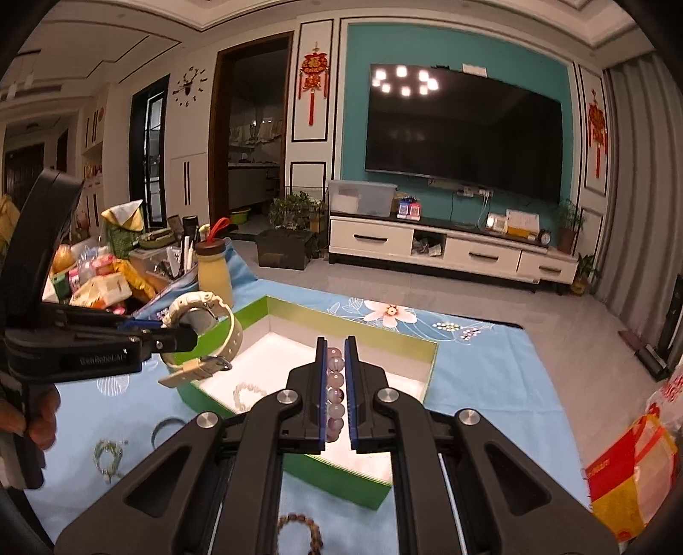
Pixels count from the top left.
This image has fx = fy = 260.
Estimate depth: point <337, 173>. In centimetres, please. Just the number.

204.2

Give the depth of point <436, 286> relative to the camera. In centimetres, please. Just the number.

174.0

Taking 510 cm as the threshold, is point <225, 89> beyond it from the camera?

No

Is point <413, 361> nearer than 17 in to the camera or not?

Yes

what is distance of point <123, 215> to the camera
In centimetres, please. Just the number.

51.4

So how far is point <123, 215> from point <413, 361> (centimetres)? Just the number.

75.3

